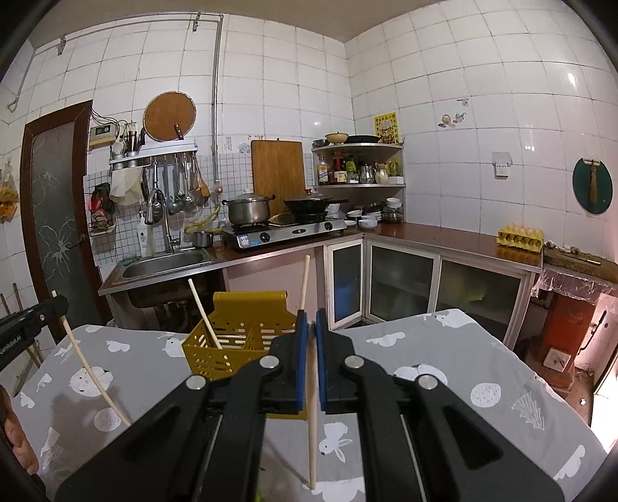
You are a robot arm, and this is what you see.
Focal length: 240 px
Of the two, the surface at [324, 270] and the surface at [270, 320], which is closest to the camera?

The surface at [270, 320].

Can you tell if the surface at [285, 324] is closer to the camera than the surface at [119, 143]? Write 1 for yes and 0 for no.

1

which is nearer, the surface at [362, 343] or the surface at [452, 72]

The surface at [362, 343].

Camera distance of the surface at [263, 211]?

1316 mm.

From the surface at [270, 320], how far is the surface at [362, 343]?

212 mm.

